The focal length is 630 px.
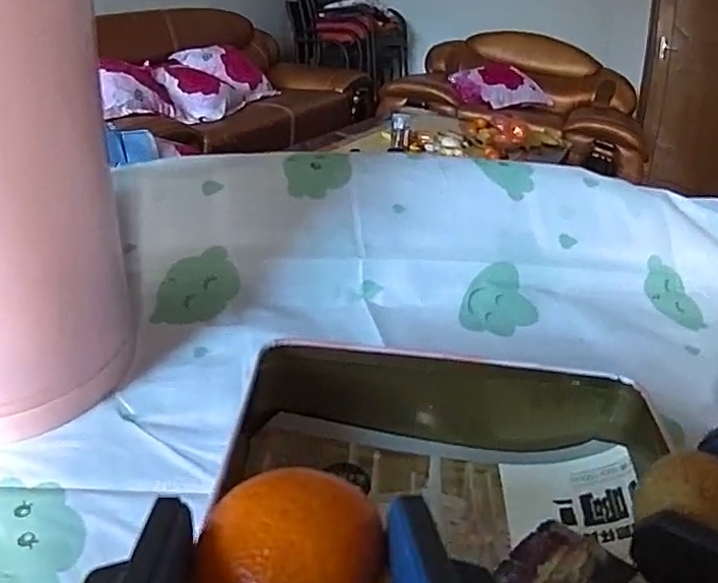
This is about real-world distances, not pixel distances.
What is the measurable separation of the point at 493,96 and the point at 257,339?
3.305 metres

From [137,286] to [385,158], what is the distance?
18.4 cm

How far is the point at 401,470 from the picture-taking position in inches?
9.10

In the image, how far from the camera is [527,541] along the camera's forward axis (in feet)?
0.533

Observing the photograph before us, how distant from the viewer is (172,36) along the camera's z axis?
113.31 inches

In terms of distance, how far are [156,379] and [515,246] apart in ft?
0.794

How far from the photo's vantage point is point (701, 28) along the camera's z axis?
11.415ft

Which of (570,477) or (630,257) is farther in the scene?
(630,257)

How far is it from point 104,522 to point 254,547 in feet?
0.396

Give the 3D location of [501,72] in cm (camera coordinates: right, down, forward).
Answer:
(85.1, -129.1, 343.8)

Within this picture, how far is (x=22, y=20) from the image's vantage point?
18.2 cm

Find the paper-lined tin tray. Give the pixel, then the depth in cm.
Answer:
(449, 383), 23.2 cm

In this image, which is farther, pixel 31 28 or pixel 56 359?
pixel 56 359

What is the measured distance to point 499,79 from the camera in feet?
11.105

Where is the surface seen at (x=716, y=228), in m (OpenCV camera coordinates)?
(0.288, -0.057, 0.440)

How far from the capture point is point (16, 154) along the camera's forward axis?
19.7cm

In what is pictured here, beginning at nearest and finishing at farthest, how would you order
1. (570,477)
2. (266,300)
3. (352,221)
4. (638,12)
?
(570,477), (266,300), (352,221), (638,12)

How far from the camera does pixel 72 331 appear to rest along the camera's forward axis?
9.38 inches
